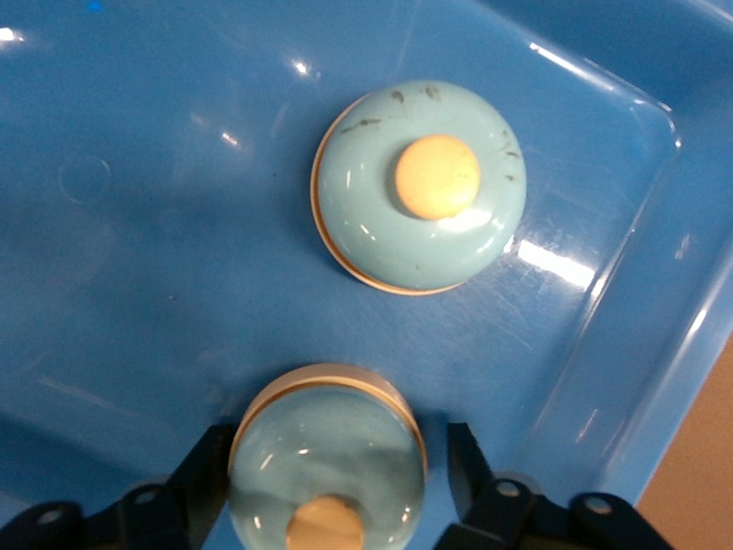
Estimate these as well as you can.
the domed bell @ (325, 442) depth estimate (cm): 11.8
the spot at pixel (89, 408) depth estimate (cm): 14.7
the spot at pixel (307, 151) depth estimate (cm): 14.4
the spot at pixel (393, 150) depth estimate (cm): 10.7
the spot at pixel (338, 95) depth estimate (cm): 14.3
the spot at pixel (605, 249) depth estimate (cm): 15.3
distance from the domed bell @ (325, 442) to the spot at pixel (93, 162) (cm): 11.4
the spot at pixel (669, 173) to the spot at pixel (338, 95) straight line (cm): 11.5
